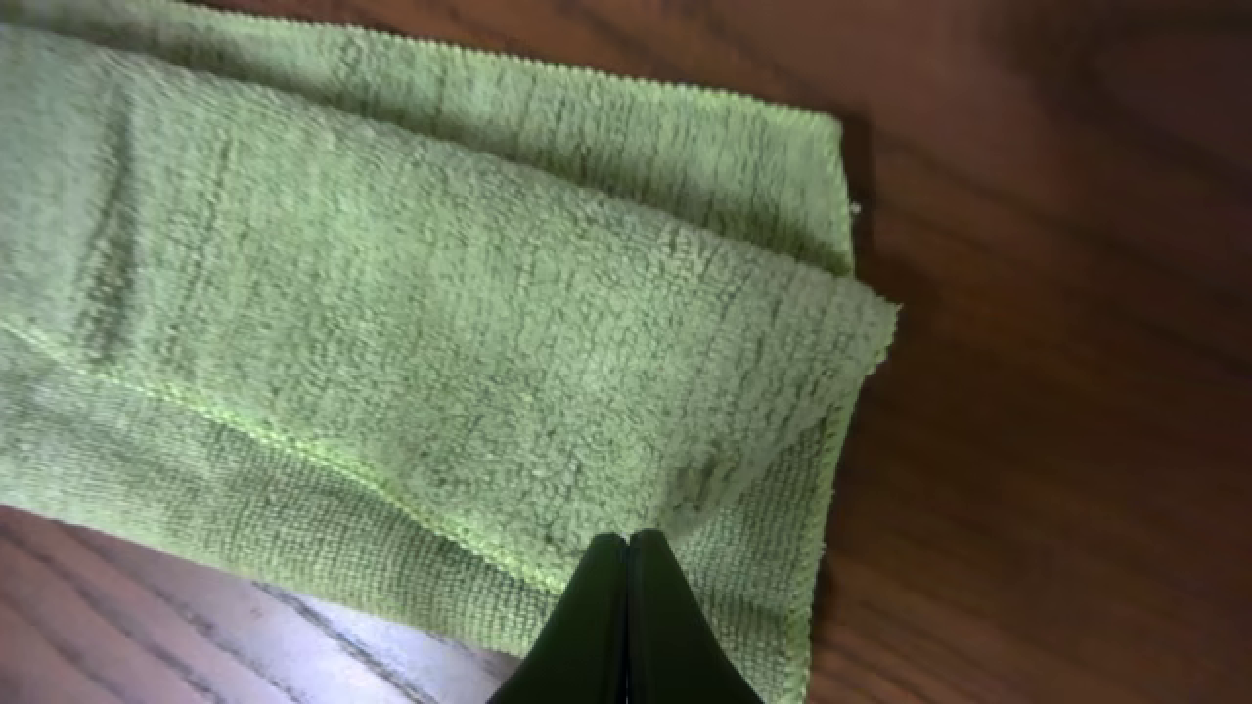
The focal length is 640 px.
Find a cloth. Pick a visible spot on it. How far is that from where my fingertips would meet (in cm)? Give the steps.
Where the fingertips would meet: at (619, 582), depth ≈ 9.5 cm
Cloth: at (441, 319), depth ≈ 13.9 cm
Forward = object depth - fingertip depth = 13.9 - 9.5 = 4.4 cm
Right of the fingertips ≈ -3.9 cm
Down from the fingertips ≈ -4.1 cm
Straight-line distance = √(forward² + right² + down²) = √(4.4² + (-3.9)² + (-4.1)²) = 7.2 cm
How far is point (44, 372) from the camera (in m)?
0.154
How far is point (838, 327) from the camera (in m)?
0.123
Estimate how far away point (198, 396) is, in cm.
14.7
